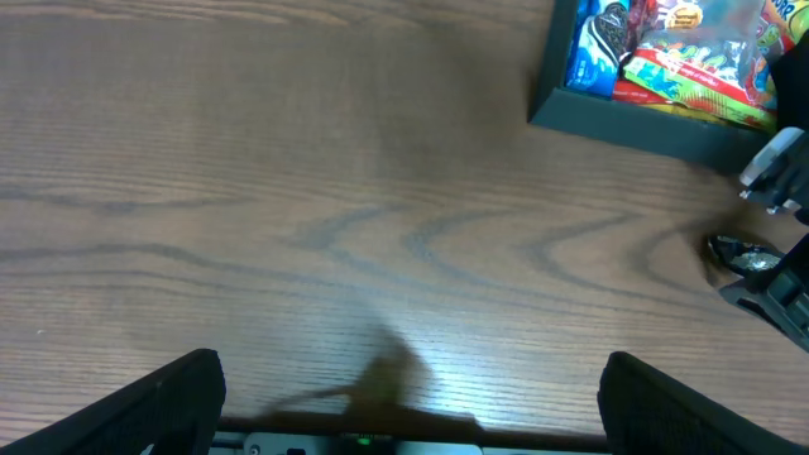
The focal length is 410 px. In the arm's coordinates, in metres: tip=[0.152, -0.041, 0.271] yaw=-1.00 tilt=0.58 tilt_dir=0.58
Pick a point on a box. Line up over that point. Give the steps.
Box: at (714, 145)
Where the gripper would land: (407, 301)
Offset right in the picture: about 0.260 m
Offset up in the picture: about 0.134 m
Picture right, in the arm's axes = (cos(yaw), sin(yaw)) = (cos(-1.00), sin(-1.00)) = (0.540, -0.841)
Picture up, in the arm's axes = (-sin(yaw), cos(yaw)) = (0.841, 0.540)
Move = offset right * picture right + offset up * picture up = 0.260 * (0.540, -0.841) + 0.134 * (0.841, 0.540) = (0.253, -0.146) m
Target = tip + move = (0.152, -0.041) + (0.253, -0.146) = (0.405, -0.187) m
Length of the move = sqrt(0.253^2 + (-0.146)^2) = 0.292 m
Lined up to begin with (within 0.02 m)? 0.292 >= 0.02, so no
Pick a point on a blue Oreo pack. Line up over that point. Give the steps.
Blue Oreo pack: at (599, 39)
Where the gripper would land: (407, 301)
Offset right in the picture: about 0.145 m
Offset up in the picture: about 0.203 m
Picture right, in the arm's axes = (cos(yaw), sin(yaw)) = (cos(-1.00), sin(-1.00)) = (0.540, -0.841)
Picture up, in the arm's axes = (-sin(yaw), cos(yaw)) = (0.841, 0.540)
Move = offset right * picture right + offset up * picture up = 0.145 * (0.540, -0.841) + 0.203 * (0.841, 0.540) = (0.249, -0.012) m
Target = tip + move = (0.152, -0.041) + (0.249, -0.012) = (0.401, -0.053) m
Length of the move = sqrt(0.249^2 + (-0.012)^2) = 0.249 m
Lined up to begin with (within 0.02 m)? 0.249 >= 0.02, so no
